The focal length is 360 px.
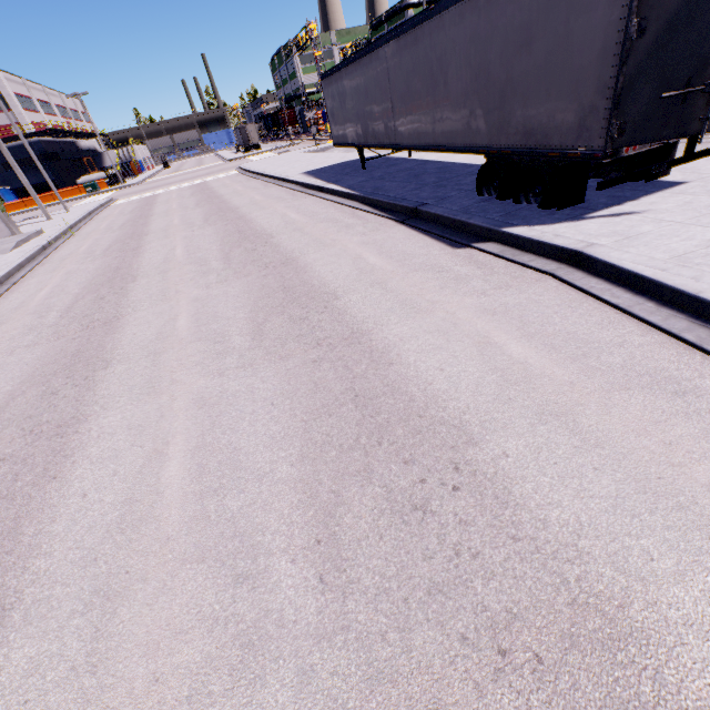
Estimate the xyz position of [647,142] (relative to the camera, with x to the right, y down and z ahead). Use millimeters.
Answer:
(4259, -3095, 5172)

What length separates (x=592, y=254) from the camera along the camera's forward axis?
4785 mm

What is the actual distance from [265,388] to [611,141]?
6.05 metres

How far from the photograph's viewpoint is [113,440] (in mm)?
3986

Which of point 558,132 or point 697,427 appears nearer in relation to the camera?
point 697,427

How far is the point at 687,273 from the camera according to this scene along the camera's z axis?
396cm

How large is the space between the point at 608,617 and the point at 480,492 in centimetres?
93

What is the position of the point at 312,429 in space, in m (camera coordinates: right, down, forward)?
(-0.42, 0.74, 3.52)

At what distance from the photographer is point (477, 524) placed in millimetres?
2453

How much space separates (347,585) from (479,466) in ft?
4.29

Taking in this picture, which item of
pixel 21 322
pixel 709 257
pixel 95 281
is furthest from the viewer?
pixel 95 281

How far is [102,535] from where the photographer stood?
9.78 ft

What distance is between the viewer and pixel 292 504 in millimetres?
2871

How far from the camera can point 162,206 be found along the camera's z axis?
68.4ft

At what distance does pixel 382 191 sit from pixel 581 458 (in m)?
10.2

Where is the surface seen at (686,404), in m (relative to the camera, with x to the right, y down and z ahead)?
(2.72, 0.41, 2.91)

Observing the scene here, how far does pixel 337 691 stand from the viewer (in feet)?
6.18

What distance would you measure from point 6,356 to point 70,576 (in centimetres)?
608

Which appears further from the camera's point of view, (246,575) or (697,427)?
(697,427)

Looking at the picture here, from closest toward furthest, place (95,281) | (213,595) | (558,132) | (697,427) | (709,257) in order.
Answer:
1. (213,595)
2. (697,427)
3. (709,257)
4. (558,132)
5. (95,281)

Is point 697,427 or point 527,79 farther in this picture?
point 527,79

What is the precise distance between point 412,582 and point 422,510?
0.49 meters

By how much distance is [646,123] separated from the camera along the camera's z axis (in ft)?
16.6
